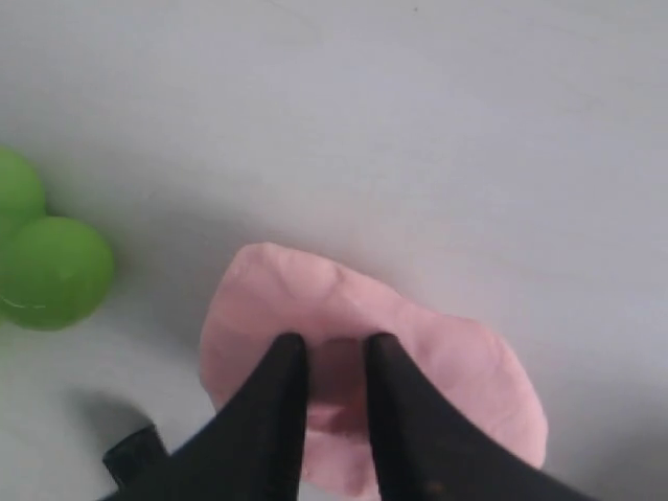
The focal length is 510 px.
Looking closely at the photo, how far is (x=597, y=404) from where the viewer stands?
0.14m

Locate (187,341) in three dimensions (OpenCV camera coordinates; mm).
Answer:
(-44, 28, 158)

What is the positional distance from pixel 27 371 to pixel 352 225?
0.11m

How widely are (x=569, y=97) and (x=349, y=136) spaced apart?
0.06 metres

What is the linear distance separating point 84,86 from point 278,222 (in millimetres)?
71

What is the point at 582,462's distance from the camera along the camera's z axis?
14.7 centimetres

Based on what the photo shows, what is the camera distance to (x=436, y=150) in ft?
0.46

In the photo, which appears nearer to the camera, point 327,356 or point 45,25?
point 327,356

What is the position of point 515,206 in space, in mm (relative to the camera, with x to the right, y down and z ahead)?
(49, -12, 140)

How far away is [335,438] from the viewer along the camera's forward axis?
0.12 m

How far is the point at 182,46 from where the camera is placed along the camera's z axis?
146 mm

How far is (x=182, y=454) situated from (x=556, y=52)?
12.7 cm

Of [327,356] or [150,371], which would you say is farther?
[150,371]

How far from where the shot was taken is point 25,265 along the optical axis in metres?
0.13

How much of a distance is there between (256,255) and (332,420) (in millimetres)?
43

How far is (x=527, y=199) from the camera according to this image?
5.47 inches

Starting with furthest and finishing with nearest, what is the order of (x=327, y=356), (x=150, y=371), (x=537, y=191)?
(x=150, y=371)
(x=537, y=191)
(x=327, y=356)

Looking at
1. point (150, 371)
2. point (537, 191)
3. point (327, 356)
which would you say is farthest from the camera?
point (150, 371)

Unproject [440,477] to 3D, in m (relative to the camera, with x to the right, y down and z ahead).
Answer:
(0.013, 0.028, 0.066)

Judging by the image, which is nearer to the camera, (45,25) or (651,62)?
(651,62)

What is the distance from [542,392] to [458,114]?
80mm

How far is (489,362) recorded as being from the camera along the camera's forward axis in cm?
12.2

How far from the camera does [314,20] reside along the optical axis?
14.0 cm
